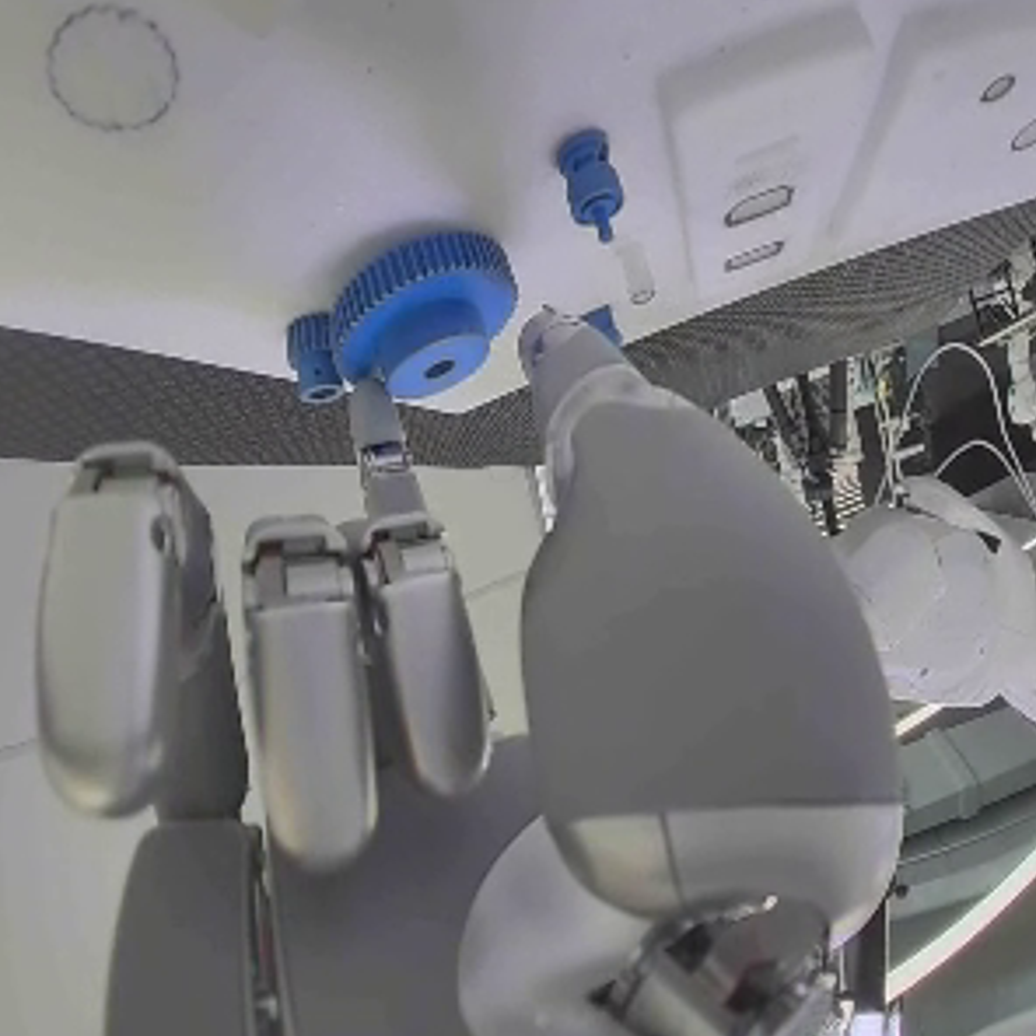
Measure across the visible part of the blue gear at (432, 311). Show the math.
Real span ~ 5.6 cm
Opposite edges: (338, 359), (510, 273)
Span in pixels = sqrt((510 - 338)**2 + (359 - 273)**2) = 192 px
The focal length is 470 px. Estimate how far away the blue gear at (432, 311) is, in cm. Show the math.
Depth = focal length * real span / span in pixels = 470 * 5.6 / 192 = 13.7 cm
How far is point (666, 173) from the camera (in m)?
0.12
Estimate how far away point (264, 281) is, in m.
0.12
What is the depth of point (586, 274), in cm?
17.7
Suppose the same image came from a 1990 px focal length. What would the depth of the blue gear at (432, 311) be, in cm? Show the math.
Depth = focal length * real span / span in pixels = 1990 * 5.6 / 192 = 58.0 cm
